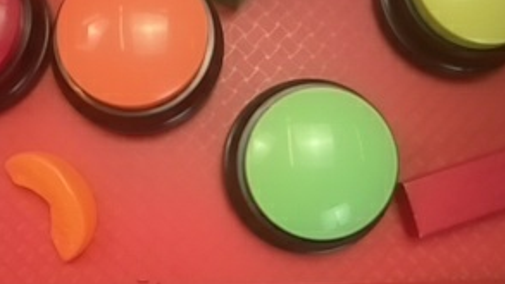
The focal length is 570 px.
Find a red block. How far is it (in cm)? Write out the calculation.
Position in the image: (486, 185)
Edges: (482, 156), (501, 212)
Apparent span = sqrt((501 - 482)**2 + (212 - 156)**2) = 59 px
Physical span ~ 3.0 cm
Distance = focal length * physical span / apparent span = 570 * 3.0 / 59 = 29.0 cm
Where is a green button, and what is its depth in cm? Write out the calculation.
Position in the image: (317, 164)
Edges: (321, 83), (321, 241)
Apparent span = 241 - 83 = 158 px
Physical span ~ 7.3 cm
Distance = focal length * physical span / apparent span = 570 * 7.3 / 158 = 26.3 cm
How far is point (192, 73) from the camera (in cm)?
25.8
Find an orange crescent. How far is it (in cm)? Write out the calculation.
Position in the image: (57, 203)
Edges: (29, 151), (88, 244)
Apparent span = sqrt((88 - 29)**2 + (244 - 151)**2) = 110 px
Physical span ~ 5.4 cm
Distance = focal length * physical span / apparent span = 570 * 5.4 / 110 = 28.0 cm
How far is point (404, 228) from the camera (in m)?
0.289
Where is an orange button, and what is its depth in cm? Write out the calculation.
Position in the image: (135, 42)
Edges: (57, 18), (209, 49)
Apparent span = sqrt((209 - 57)**2 + (49 - 18)**2) = 155 px
Physical span ~ 7.0 cm
Distance = focal length * physical span / apparent span = 570 * 7.0 / 155 = 25.7 cm
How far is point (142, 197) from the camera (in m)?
0.288
